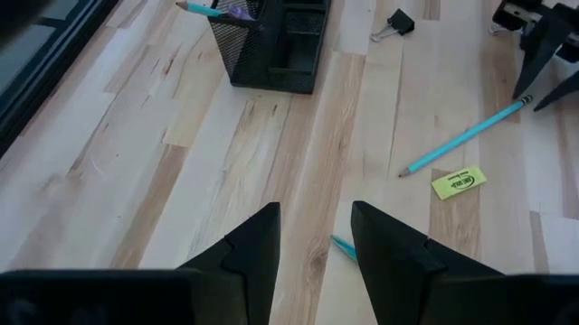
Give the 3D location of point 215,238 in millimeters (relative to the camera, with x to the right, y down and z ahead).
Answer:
(-75, 72, 289)

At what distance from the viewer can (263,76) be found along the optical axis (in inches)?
13.75

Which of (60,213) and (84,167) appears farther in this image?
(84,167)

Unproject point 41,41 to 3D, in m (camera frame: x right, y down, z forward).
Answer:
(-0.361, -0.180, 0.418)

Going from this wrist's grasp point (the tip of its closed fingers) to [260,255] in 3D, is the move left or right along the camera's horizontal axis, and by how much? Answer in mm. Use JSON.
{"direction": "left", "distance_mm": 17}

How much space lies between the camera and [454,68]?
35.9 centimetres

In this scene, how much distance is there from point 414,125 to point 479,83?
0.342 feet

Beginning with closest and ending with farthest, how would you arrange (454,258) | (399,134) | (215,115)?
(454,258) → (399,134) → (215,115)

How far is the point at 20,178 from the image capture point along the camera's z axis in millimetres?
337

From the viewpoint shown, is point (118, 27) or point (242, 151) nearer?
point (242, 151)

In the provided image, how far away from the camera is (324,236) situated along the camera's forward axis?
11.09 inches

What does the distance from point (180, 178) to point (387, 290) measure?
28.6 centimetres

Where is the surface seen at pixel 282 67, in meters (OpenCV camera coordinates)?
(-0.011, -0.123, 0.365)

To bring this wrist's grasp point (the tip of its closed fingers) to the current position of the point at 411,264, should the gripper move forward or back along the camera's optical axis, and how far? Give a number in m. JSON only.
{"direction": "back", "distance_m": 0.046}

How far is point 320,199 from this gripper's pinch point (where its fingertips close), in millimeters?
190

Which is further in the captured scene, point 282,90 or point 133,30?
point 133,30

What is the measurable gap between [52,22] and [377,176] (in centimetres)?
52.0

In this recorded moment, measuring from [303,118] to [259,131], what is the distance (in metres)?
0.05

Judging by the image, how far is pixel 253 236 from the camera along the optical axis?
0.248 ft

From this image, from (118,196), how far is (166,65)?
19.1 centimetres

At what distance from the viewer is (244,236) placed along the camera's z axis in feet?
0.25

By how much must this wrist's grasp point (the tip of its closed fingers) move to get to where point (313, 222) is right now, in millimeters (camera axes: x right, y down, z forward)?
(12, 37, 179)

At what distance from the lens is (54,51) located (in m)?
0.40

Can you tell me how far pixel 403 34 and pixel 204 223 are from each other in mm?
347

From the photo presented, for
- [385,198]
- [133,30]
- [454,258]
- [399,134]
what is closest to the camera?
[454,258]

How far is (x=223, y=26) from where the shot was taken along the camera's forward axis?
295 mm

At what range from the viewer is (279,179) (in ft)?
1.02
